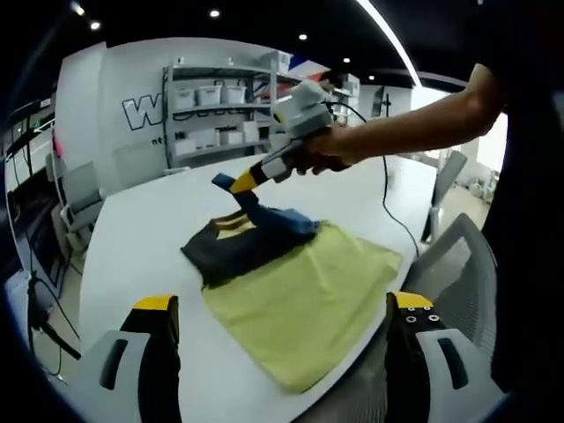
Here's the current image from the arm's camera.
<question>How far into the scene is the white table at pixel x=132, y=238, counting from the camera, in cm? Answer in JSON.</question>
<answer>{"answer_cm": 41}</answer>
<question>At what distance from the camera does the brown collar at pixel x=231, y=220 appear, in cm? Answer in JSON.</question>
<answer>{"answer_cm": 49}</answer>
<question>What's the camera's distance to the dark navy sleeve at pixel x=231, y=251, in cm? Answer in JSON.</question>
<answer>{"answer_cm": 38}</answer>
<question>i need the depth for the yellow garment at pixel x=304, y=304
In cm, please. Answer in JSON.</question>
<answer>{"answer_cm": 28}</answer>
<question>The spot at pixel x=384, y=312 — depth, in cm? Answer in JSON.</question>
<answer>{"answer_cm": 25}</answer>
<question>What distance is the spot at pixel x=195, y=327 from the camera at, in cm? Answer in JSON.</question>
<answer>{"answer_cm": 22}</answer>
